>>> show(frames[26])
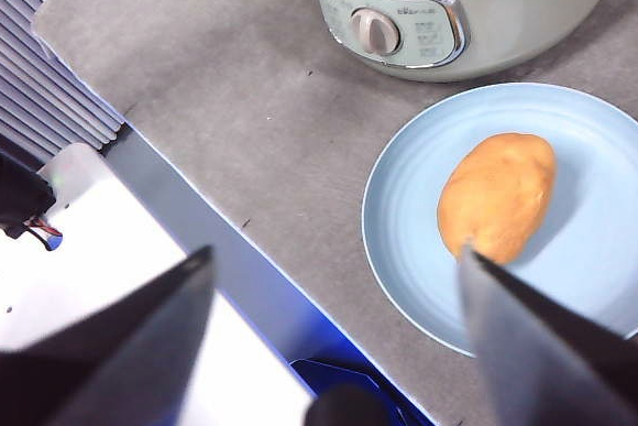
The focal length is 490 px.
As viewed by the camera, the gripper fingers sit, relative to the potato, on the left.
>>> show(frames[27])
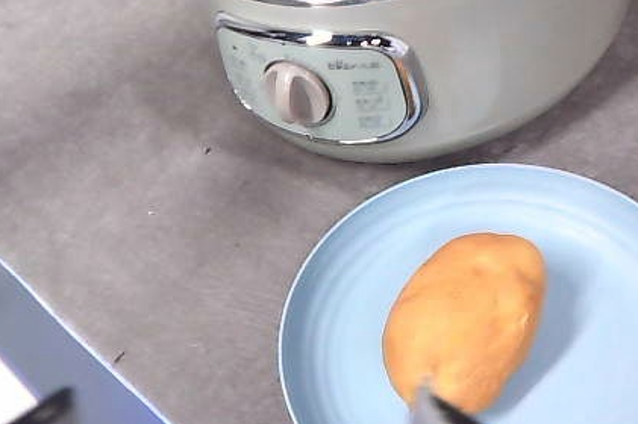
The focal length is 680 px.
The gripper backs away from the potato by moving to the left.
